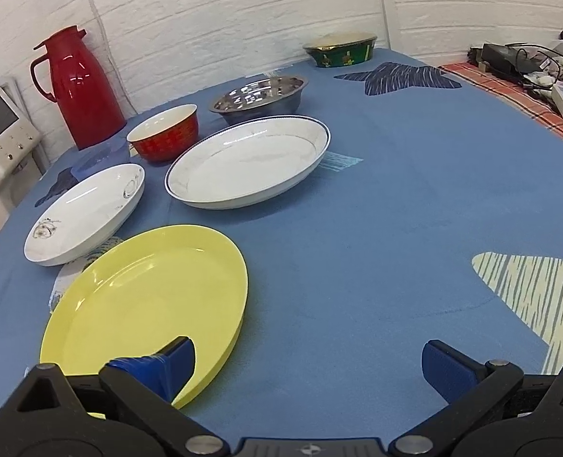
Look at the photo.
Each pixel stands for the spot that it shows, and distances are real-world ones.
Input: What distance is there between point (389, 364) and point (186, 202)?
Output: 223 mm.
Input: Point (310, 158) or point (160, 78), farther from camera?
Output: Point (160, 78).
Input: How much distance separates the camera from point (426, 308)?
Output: 201 mm.
